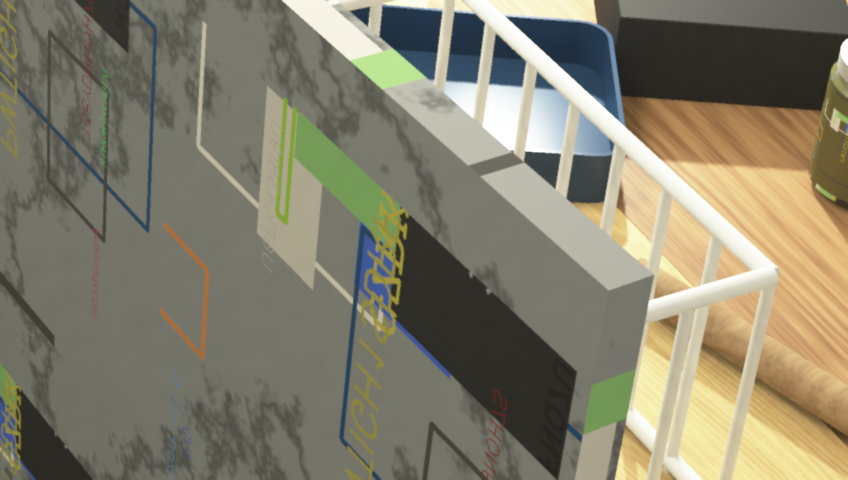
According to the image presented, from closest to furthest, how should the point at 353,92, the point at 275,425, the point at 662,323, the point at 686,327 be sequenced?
the point at 353,92, the point at 275,425, the point at 686,327, the point at 662,323

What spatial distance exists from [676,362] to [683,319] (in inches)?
1.09

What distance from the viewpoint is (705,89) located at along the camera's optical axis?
1.69m

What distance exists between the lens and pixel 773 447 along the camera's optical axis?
140.1 cm

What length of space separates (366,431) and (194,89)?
16.9 cm

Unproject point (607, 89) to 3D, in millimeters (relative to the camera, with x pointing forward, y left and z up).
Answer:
(1670, -127, 104)

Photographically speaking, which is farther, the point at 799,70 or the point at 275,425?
the point at 799,70

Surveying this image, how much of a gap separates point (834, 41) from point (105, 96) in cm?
70.4

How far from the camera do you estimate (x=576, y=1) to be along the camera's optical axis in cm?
179.9

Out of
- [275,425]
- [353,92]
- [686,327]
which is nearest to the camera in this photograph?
[353,92]

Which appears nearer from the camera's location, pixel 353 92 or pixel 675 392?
pixel 353 92

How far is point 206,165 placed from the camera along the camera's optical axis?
41.45 inches

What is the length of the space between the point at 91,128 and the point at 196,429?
0.495ft

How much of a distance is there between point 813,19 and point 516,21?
0.21 meters

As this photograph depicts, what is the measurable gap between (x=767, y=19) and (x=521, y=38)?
12.87 inches

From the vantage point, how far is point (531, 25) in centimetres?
170.1

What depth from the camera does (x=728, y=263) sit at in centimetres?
154.5

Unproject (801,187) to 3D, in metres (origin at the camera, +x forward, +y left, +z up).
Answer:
(1.625, -0.254, 0.035)

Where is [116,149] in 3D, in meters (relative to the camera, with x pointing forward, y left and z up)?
(1.127, 0.143, 0.042)

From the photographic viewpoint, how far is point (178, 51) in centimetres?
104.6

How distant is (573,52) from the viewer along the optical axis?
1714mm

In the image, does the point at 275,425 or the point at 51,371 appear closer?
the point at 275,425

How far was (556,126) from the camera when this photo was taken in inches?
64.99
